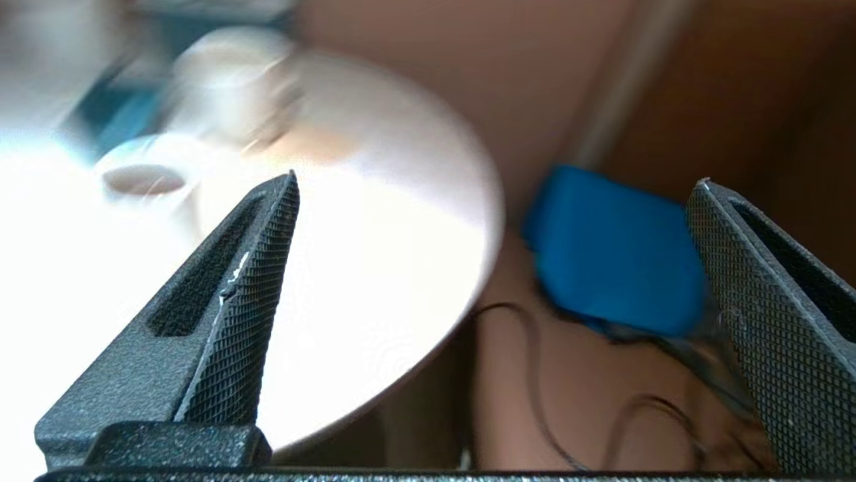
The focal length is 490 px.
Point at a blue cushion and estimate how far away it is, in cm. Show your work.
Location: (614, 253)
Opposite edges: (592, 326), (642, 190)
Size in pixels = √((642 - 592)² + (326 - 190)²) = 145 px
Actual size ≈ 25.3 cm
Distance = focal length · actual size / size in pixels = 490 · 25.3 / 145 = 85.5 cm
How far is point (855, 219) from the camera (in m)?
0.633
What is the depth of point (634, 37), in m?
0.731
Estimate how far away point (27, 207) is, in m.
0.436
